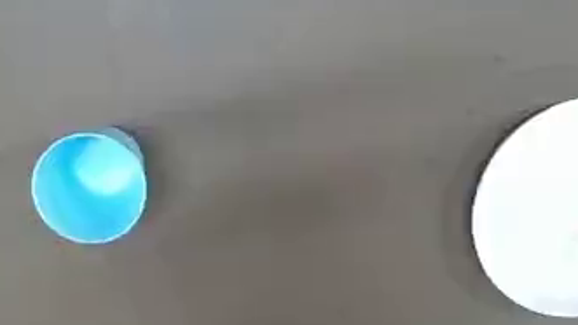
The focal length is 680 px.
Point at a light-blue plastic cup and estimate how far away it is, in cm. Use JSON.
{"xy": [88, 187], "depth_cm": 52.6}
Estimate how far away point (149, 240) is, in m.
0.55
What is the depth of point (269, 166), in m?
0.53
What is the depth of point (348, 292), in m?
0.56
